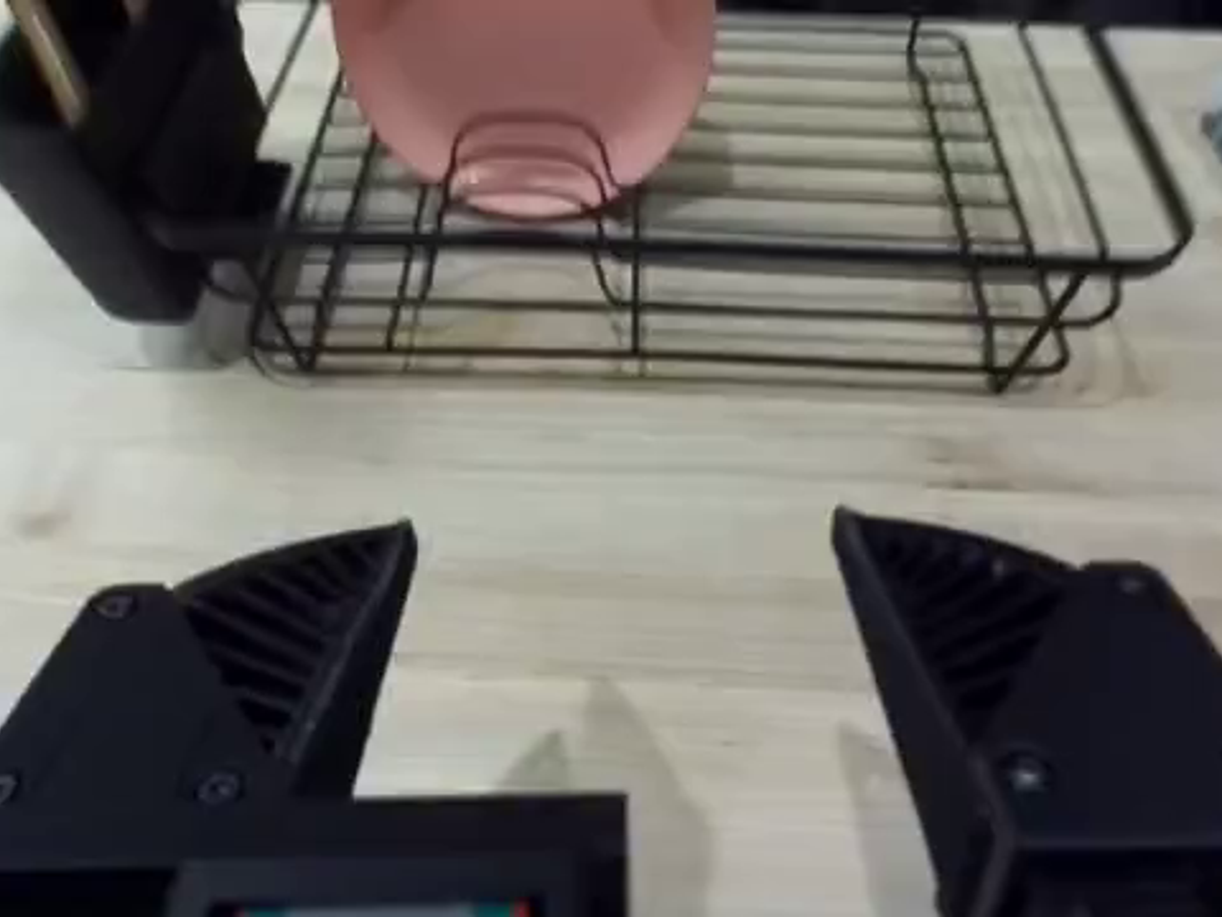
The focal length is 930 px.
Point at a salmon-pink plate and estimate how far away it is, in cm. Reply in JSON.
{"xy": [530, 98], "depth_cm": 45.8}
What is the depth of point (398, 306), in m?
0.45
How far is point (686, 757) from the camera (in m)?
0.33
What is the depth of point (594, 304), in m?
0.45
